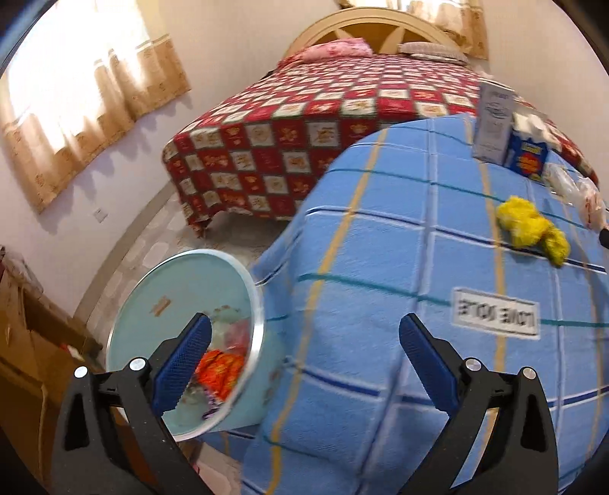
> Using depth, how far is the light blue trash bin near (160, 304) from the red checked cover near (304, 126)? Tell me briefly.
55.3 cm or so.
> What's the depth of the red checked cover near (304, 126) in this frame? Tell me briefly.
That's 58.1 cm.
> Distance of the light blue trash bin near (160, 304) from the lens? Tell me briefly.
It's about 28.3 cm away.
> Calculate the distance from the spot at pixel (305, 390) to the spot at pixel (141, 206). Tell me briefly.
Somewhere around 181.9 cm.
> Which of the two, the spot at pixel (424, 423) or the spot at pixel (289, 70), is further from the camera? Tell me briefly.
The spot at pixel (289, 70) is farther.
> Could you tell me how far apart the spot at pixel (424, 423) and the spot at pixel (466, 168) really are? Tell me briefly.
~30.6 cm
